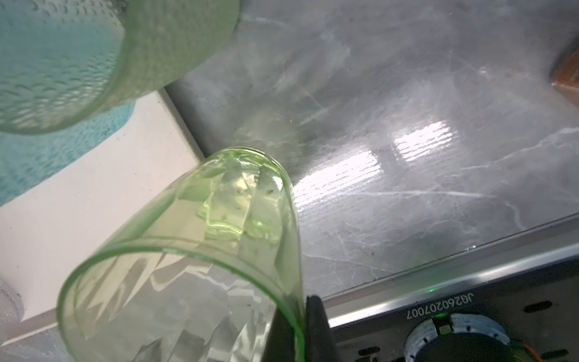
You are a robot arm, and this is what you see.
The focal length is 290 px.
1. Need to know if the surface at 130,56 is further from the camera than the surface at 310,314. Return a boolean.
False
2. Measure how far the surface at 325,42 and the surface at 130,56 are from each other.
104 millimeters.
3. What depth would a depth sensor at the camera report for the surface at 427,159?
157 millimeters.
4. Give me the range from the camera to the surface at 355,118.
155 millimeters.
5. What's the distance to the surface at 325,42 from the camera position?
141 millimeters.
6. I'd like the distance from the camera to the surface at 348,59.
142 millimeters.
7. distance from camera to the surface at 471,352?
158 millimeters.
